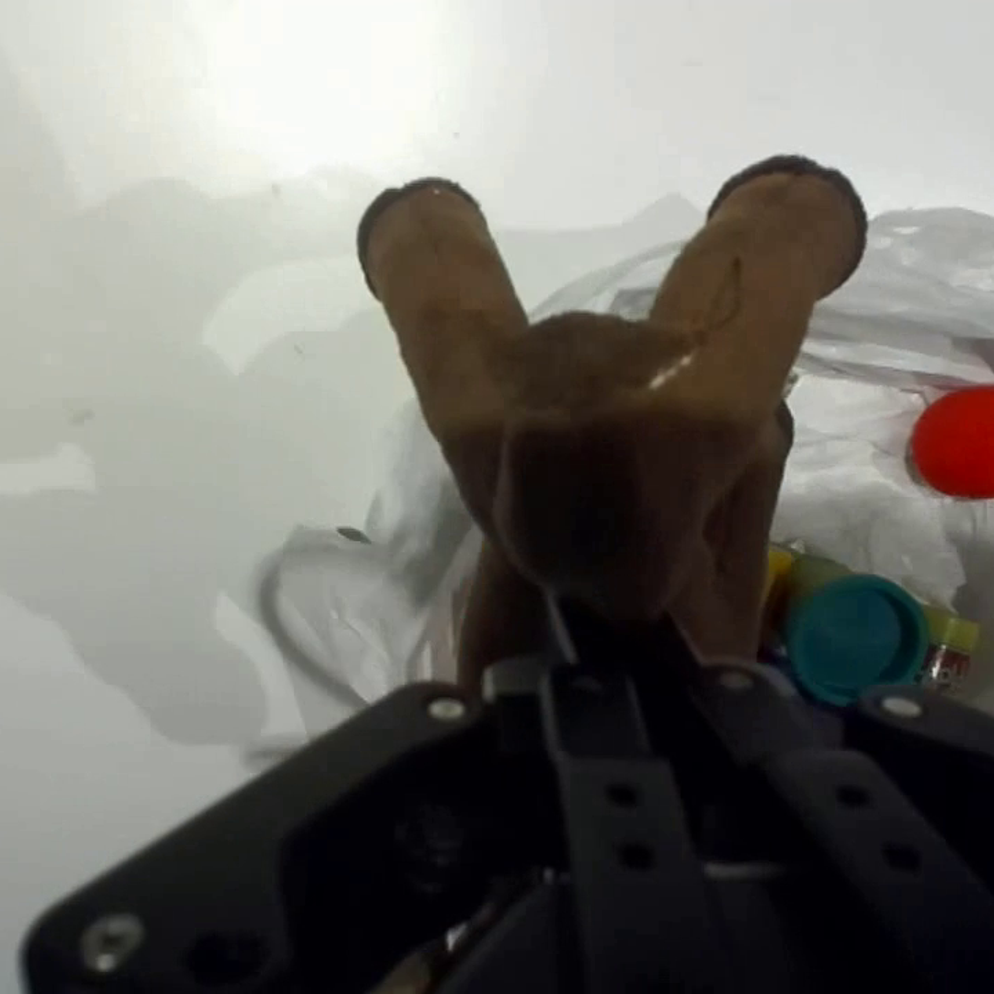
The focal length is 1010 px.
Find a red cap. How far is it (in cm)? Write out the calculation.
Location: (980, 442)
Edge pixels: (979, 385), (979, 499)
Size in the image = 499 - 385 = 114 px
Actual size ~ 4.2 cm
Depth = focal length * actual size / size in the image = 1010 * 4.2 / 114 = 37.2 cm
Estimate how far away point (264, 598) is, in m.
0.43
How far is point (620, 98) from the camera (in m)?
0.38
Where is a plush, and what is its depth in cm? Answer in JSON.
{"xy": [588, 402], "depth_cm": 12.7}
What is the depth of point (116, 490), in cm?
42.4
